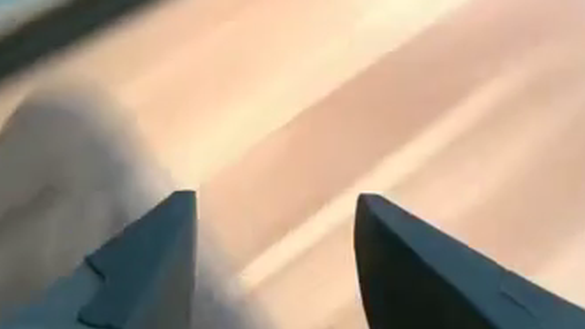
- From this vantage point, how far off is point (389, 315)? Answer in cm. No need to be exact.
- 9 cm
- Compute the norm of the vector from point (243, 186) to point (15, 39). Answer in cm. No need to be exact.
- 15 cm
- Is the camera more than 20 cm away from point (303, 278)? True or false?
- True
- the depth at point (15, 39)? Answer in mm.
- 286 mm
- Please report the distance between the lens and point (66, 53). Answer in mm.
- 285 mm
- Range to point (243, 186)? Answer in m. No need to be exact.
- 0.29 m
